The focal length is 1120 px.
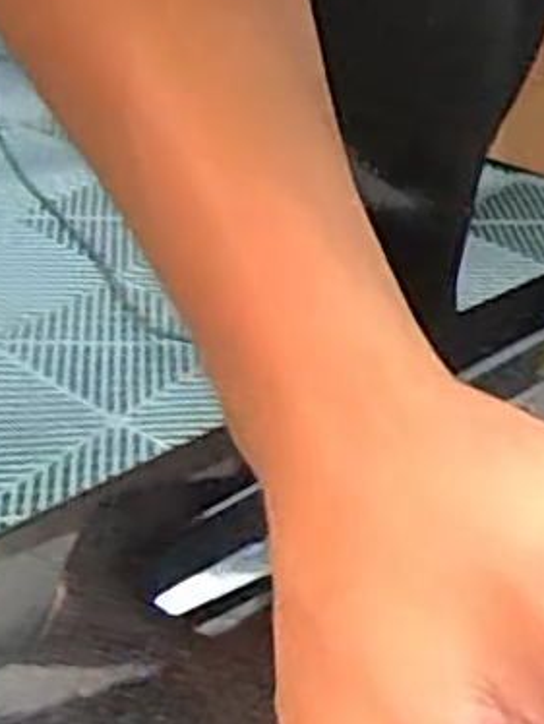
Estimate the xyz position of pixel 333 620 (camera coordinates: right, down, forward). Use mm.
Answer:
(11, 45, 193)

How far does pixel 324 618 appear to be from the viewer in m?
0.20

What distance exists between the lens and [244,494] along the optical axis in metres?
0.32

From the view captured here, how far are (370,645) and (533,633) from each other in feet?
0.09

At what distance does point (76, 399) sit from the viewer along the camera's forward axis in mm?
1114

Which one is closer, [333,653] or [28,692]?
[333,653]

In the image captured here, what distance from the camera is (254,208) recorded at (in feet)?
0.77

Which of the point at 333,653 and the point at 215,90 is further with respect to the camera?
the point at 215,90

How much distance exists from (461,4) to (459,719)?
33.4 cm

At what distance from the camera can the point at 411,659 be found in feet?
0.59

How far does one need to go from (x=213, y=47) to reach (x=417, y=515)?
0.13m

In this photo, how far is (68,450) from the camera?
106.2cm

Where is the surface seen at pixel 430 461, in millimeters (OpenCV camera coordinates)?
(28, 18, 194)

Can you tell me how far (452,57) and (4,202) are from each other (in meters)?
1.04

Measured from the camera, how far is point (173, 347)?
1.19 meters

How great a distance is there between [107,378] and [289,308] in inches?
36.84

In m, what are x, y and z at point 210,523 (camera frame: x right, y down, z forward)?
(-0.017, 0.046, 0.314)

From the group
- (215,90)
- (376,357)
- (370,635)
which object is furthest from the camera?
(215,90)

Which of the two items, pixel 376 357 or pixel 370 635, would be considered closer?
pixel 370 635

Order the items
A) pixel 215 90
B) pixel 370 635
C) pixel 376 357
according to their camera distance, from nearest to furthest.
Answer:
pixel 370 635
pixel 376 357
pixel 215 90

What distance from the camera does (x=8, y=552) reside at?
30.1 cm

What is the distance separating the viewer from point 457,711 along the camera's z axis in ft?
0.58
